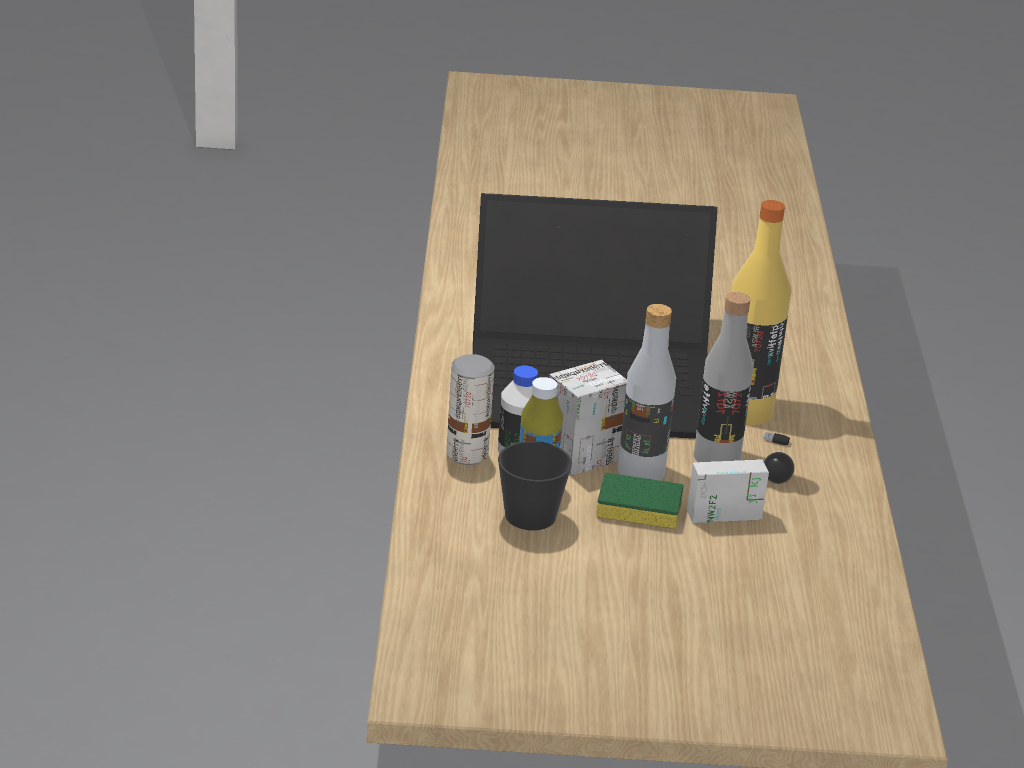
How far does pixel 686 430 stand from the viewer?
9.142ft

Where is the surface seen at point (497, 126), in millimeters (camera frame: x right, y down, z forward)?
(-24, -428, 3598)

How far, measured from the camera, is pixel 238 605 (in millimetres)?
3498

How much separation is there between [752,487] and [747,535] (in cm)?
5.8

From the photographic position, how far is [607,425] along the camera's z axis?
8.829 ft

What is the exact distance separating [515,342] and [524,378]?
287 mm

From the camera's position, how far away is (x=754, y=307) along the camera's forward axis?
2742 mm

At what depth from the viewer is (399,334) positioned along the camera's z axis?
4290 mm

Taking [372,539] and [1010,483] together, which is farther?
[1010,483]

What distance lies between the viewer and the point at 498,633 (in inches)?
95.03

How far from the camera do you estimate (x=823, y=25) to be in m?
5.894

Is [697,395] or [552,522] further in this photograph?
[697,395]

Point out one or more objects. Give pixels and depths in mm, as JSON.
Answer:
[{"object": "bottle", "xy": [649, 401], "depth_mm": 2632}]

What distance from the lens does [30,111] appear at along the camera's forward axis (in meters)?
5.088

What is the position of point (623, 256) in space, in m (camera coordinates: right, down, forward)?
(0.152, -0.174, 2.947)

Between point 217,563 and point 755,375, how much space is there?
1176 mm

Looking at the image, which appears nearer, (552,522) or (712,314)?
(552,522)

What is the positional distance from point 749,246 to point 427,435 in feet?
2.454
